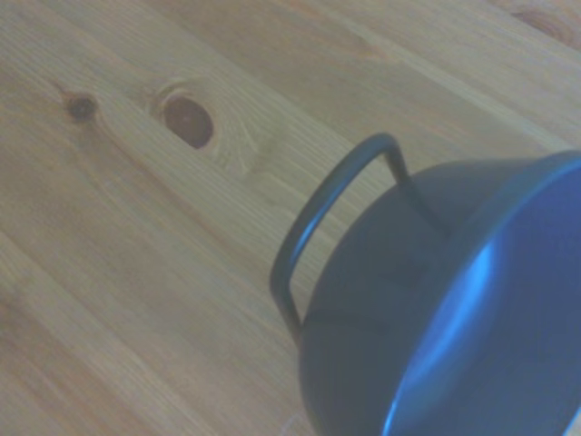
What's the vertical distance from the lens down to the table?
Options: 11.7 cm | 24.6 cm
24.6 cm
